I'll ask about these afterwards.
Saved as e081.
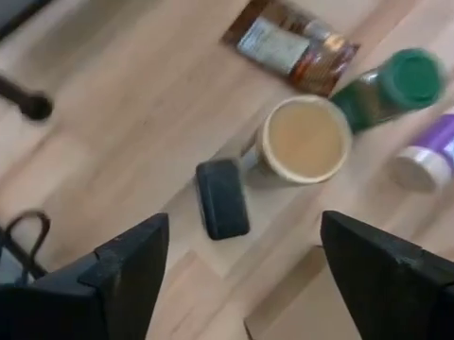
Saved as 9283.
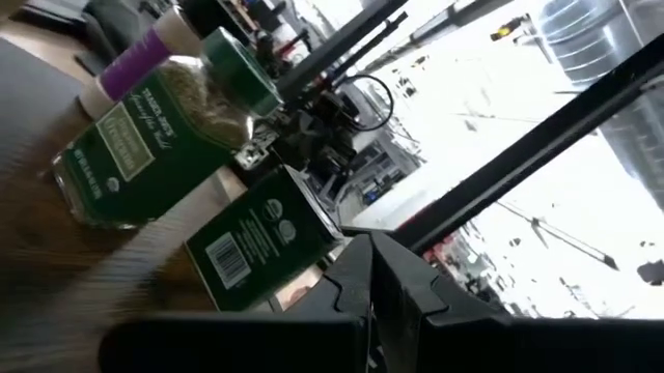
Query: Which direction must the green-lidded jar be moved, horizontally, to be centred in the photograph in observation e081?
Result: left
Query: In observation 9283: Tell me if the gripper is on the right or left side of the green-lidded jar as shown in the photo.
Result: right
